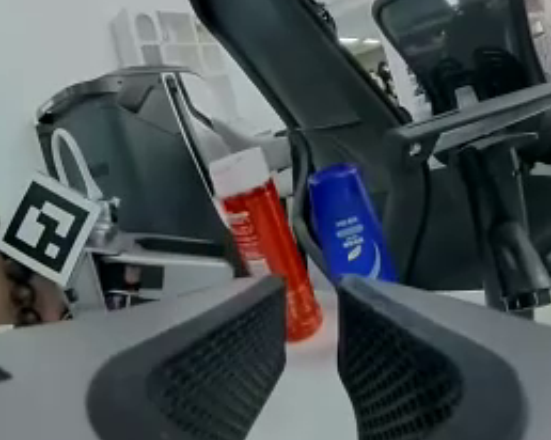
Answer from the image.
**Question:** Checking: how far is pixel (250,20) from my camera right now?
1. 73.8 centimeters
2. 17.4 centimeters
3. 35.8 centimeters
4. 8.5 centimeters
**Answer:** 3

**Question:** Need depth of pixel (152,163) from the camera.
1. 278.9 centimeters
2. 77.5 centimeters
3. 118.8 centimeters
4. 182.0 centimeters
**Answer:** 3

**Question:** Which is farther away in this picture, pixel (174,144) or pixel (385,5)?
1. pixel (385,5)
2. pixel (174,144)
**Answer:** 2

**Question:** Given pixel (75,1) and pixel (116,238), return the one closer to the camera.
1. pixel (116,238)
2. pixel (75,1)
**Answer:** 1

